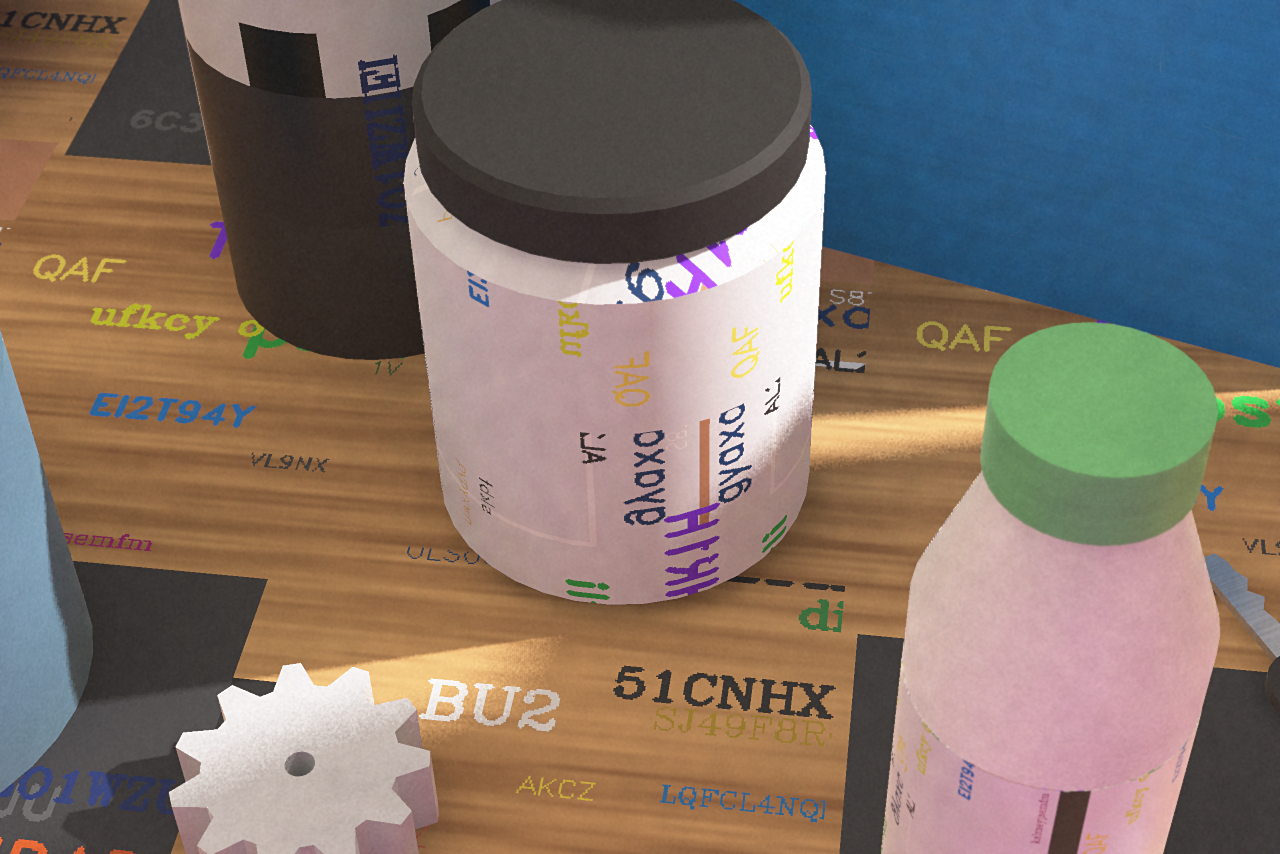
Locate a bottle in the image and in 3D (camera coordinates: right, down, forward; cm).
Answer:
(1062, 611), at (5.8, 2.5, 28.3)

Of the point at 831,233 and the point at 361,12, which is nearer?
the point at 361,12

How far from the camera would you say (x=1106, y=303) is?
496 mm

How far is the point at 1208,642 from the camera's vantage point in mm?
297

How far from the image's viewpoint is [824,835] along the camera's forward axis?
39.6 cm

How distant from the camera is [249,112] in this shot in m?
0.45

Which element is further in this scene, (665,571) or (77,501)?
(77,501)

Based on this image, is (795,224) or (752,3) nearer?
(795,224)

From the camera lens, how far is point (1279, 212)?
0.46 m

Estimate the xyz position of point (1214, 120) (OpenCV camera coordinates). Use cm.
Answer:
(12.4, -6.6, 45.0)

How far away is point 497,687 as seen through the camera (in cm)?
42.3

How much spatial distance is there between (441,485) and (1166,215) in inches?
6.88

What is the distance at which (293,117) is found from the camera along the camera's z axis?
447mm

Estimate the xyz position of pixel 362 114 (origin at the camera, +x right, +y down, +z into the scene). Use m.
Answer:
(-0.059, -0.067, 0.445)

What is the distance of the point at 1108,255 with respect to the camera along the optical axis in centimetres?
48.6

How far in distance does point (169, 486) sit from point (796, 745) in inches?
6.11

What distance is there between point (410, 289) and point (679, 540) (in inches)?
4.05

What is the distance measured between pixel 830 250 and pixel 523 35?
0.14 meters
